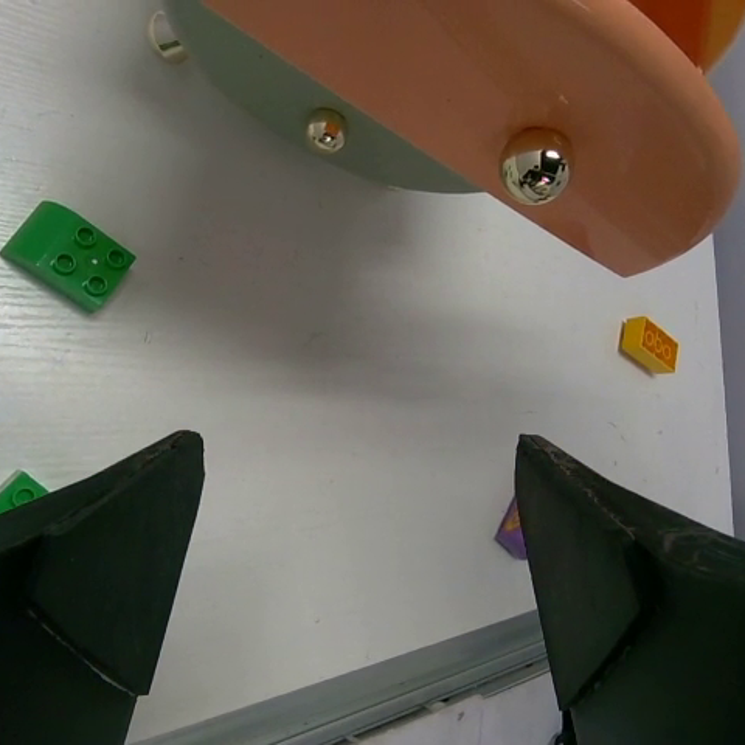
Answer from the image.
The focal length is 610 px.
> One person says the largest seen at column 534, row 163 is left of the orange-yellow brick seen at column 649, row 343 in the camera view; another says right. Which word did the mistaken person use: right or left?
right
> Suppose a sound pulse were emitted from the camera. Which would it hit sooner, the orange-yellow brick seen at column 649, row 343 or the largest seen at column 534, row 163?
the largest
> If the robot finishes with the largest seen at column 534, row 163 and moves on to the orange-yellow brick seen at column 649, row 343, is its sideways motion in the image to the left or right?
right
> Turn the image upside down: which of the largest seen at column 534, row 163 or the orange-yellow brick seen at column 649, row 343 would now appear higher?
the orange-yellow brick
